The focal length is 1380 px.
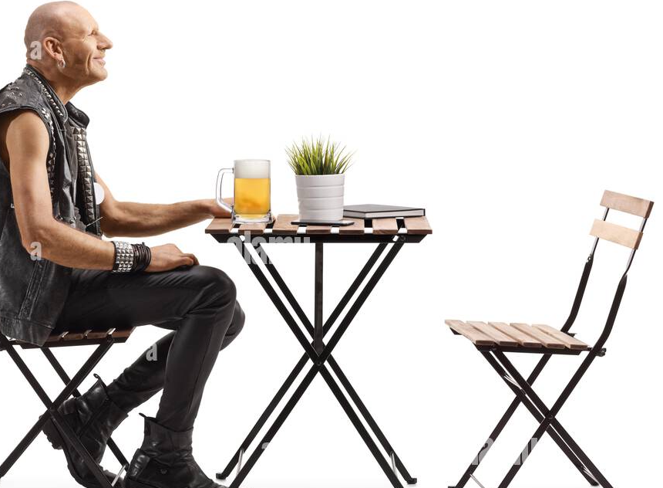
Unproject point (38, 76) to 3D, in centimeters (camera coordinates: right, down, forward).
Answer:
(-108, -62, 510)

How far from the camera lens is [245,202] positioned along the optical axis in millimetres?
5041

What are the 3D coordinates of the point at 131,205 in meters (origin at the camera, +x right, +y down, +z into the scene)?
(-0.81, -0.16, 5.57)

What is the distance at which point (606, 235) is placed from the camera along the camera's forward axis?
5315mm

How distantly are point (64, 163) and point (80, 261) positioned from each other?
414 mm

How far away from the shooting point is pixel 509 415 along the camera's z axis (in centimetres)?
536

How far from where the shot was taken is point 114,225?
18.2 feet

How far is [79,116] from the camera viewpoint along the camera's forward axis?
5300 millimetres

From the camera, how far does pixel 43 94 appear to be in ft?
16.5

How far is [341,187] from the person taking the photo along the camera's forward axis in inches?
199

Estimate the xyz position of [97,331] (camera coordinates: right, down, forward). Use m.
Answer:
(-0.87, 0.32, 5.11)

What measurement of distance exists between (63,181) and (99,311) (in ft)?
1.61

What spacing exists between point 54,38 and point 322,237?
4.18 feet

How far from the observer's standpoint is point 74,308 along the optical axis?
5.02m

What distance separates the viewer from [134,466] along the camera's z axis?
17.1ft

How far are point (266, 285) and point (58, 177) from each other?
2.87 feet

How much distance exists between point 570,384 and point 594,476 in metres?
0.39

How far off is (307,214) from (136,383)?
995mm
